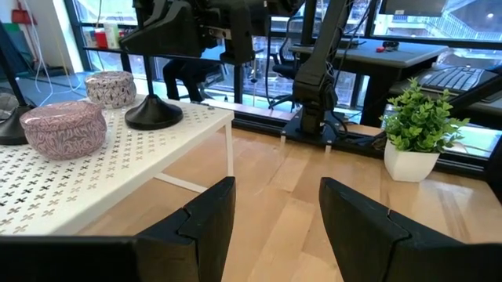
Were the photo reflected across its vertical midline, where would the patterned jar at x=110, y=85 end up, right or left?
Answer: right
With pixel x growing to the right, is the patterned jar's x-coordinate larger or smaller than the gripper's in the camera image?
Answer: smaller
